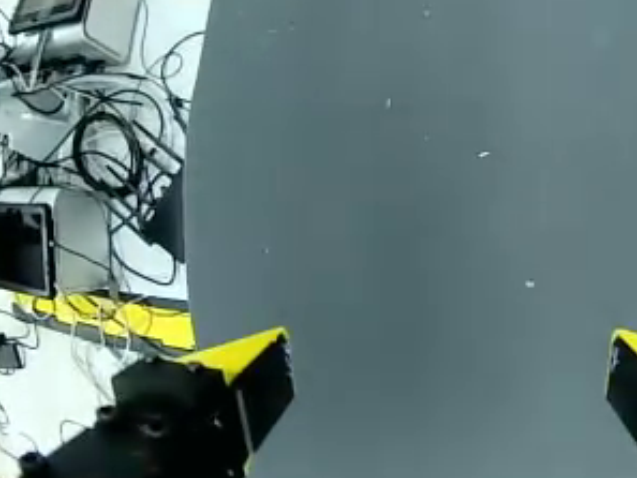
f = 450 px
When the point at (191,254) and the point at (144,258) are compared by distance to the camera, the closer is the point at (191,254).
The z-distance from the camera to the point at (76,97) is 40.5 inches.
The camera depth at the point at (284,442) is 13.0 inches.
The point at (123,80) appears at a camera distance of 40.8 inches.
Comparing how far the point at (275,386) and the point at (324,264) are from the camera, the nearer is the point at (275,386).
